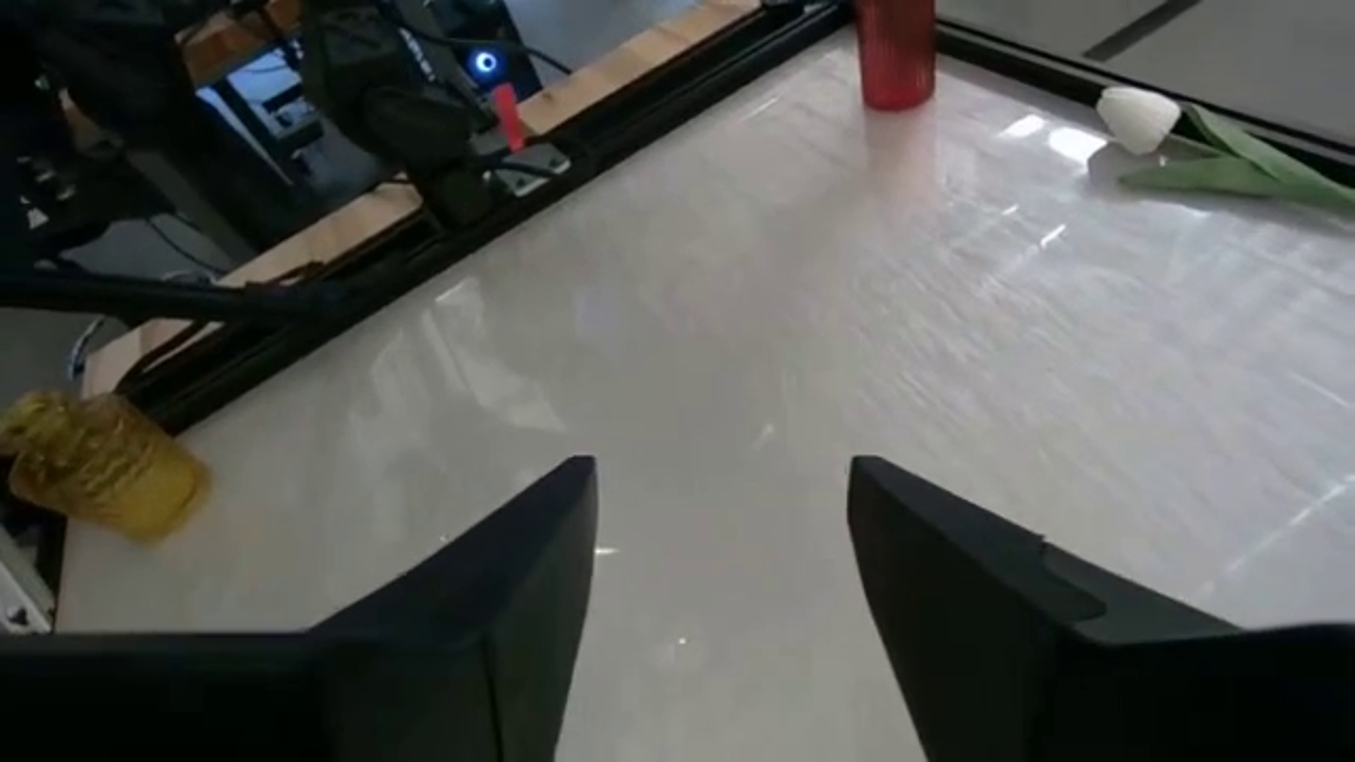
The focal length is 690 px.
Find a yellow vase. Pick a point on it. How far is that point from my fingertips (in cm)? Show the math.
Where the fingertips would meet: pixel (740, 493), depth ≈ 10.9 cm
Yellow vase: pixel (94, 464), depth ≈ 39.9 cm
Ahead = object depth − fingertip depth = 39.9 − 10.9 = 29.0 cm
Right of the fingertips ≈ -35.1 cm
Down from the fingertips ≈ 3.3 cm
Total distance = √(ahead² + right² + down²) = √(29.0² + (-35.1)² + 3.3²) = 45.6 cm
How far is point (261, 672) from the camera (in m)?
0.033
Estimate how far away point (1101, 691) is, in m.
0.055
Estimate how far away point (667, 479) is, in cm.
36.2
